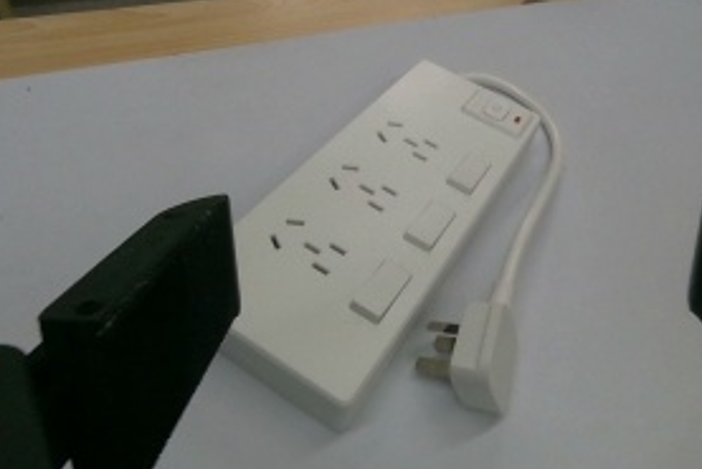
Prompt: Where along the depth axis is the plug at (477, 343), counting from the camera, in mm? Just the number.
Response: 211

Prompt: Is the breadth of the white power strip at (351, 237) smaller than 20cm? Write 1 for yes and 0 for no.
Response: 1

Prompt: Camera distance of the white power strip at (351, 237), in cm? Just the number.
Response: 24.6

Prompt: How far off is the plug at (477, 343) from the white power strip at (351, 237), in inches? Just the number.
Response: 2.9

